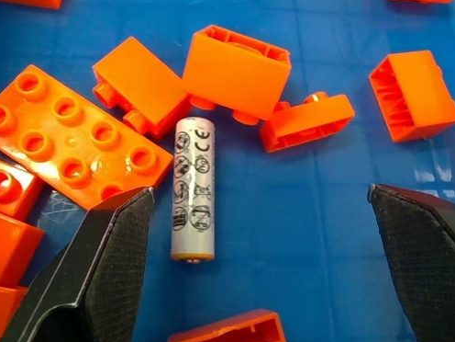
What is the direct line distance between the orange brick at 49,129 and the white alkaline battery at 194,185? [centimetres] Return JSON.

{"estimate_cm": 5.1}

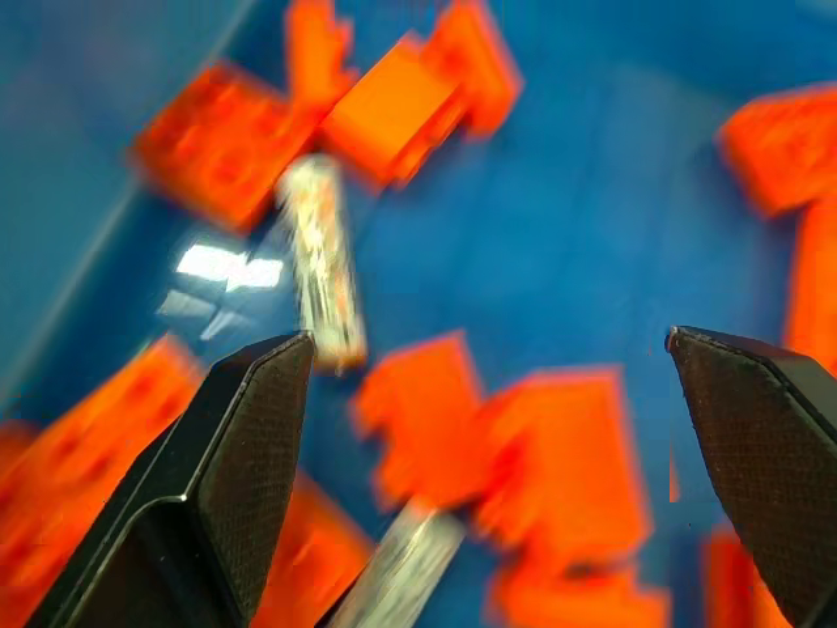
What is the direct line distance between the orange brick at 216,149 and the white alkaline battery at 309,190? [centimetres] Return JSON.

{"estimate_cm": 2.4}

